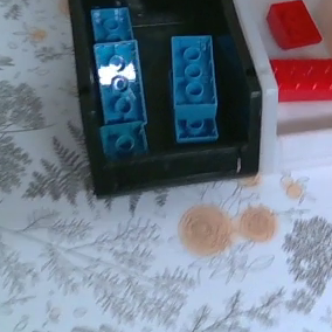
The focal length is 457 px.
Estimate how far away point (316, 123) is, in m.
0.393
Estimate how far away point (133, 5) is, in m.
0.390
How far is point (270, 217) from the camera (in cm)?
35.6
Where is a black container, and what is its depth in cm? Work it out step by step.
Location: (79, 67)
Edge pixels: (76, 76), (250, 51)
Apparent span = √((250 - 76)² + (76 - 51)²) = 176 px
Physical span ≈ 12.0 cm
Depth = focal length · physical span / apparent span = 457 · 12.0 / 176 = 31.2 cm
